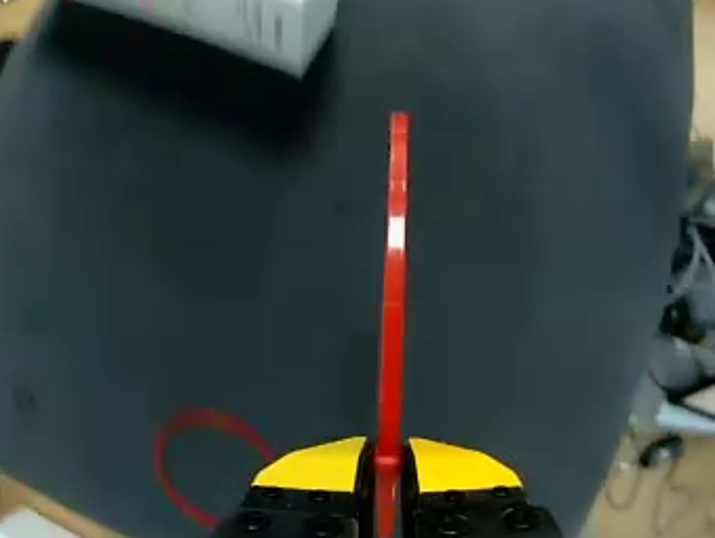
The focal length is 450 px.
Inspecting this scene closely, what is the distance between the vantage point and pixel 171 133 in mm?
313

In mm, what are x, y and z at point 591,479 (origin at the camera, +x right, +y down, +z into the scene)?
(223, 210, 358)

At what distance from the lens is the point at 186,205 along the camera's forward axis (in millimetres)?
314

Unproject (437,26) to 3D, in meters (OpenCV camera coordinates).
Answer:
(0.067, -0.212, 0.345)

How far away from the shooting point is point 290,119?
0.326 m

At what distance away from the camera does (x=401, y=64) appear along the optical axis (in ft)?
1.115

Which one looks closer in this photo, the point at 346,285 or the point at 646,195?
the point at 346,285

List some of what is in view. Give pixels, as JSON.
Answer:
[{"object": "red tape strip", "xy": [395, 277]}]

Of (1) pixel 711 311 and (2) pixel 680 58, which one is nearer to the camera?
(2) pixel 680 58

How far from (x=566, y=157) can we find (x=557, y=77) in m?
0.080

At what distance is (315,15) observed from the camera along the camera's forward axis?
0.872 feet

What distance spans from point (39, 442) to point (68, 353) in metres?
0.094

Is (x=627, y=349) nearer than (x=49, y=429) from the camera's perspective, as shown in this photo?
No

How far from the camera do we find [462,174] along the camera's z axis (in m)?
0.343

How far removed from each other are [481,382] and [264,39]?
0.313 m

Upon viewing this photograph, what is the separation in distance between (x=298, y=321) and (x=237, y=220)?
87 millimetres

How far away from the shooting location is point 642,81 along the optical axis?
0.373m

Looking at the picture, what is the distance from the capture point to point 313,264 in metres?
0.326
